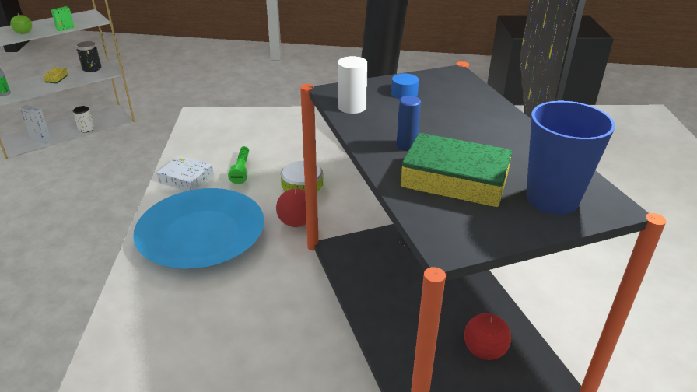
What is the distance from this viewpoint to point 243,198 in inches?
44.74

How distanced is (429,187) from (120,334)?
1.760 feet

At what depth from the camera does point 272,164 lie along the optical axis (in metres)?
1.272

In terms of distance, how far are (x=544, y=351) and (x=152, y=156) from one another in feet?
7.314

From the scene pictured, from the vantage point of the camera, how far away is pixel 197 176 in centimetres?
118.7

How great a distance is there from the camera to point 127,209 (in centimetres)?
238.2

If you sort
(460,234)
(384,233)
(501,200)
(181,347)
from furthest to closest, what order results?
1. (384,233)
2. (181,347)
3. (501,200)
4. (460,234)

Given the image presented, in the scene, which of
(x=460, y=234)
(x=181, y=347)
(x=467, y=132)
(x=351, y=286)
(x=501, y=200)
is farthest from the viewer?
(x=351, y=286)

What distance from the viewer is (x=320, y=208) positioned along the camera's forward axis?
3.764 ft

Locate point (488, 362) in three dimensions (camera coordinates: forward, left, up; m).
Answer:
(0.836, -0.198, -0.235)

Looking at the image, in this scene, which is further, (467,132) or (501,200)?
(467,132)

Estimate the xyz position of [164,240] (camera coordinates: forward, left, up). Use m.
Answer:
(1.059, 0.328, -0.080)

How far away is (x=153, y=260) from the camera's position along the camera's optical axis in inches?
38.92

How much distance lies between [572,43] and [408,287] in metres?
0.438

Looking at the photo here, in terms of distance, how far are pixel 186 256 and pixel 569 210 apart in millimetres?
657

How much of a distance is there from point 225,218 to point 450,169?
0.588 m

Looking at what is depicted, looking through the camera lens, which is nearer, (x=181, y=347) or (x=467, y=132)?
(x=467, y=132)

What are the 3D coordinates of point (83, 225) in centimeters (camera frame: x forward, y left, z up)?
(230.0, 102.6, -11.3)

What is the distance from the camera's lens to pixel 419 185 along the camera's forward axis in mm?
653

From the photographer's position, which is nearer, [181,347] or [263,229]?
[181,347]

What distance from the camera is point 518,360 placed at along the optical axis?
0.840 meters

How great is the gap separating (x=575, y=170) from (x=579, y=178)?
1.4cm

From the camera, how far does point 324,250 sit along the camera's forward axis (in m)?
1.029
